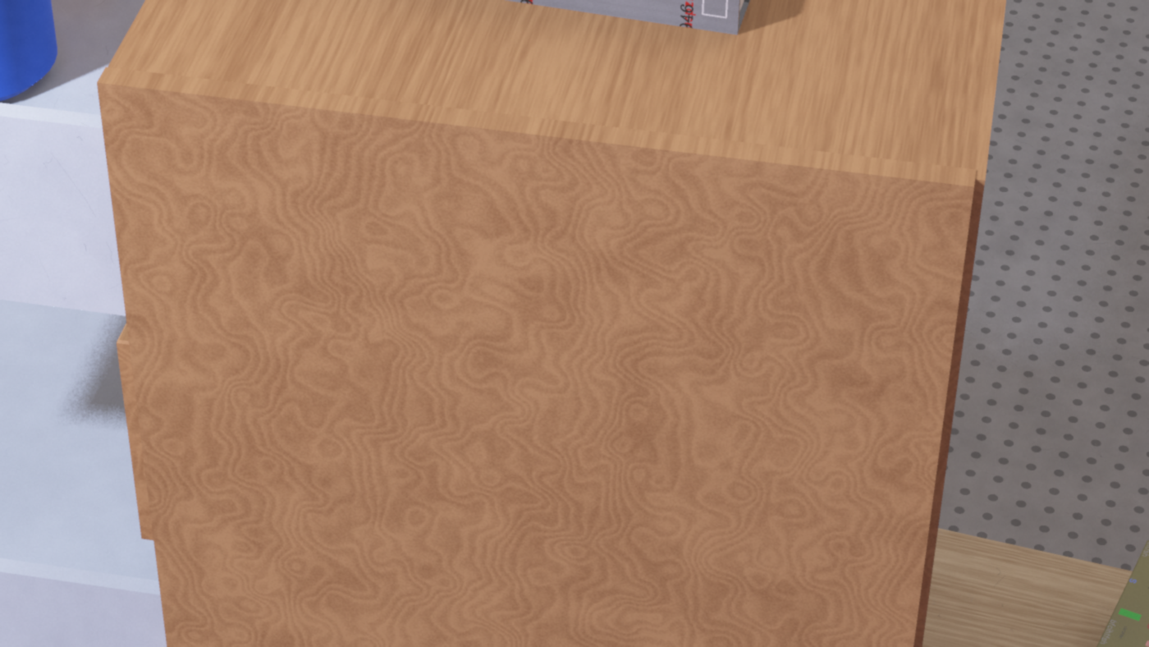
1. How far does the camera sit from point x=1146, y=573?
158.4 centimeters.
2. As seen in the photo, which lies farther from the camera: point x=290, y=635 or point x=351, y=124?
Point x=290, y=635.
3. Guess how far point x=43, y=585 is from the lens.
117.0 centimeters.
4. Need to know the nearer one: point x=1120, y=609 or point x=876, y=478.
Point x=876, y=478.
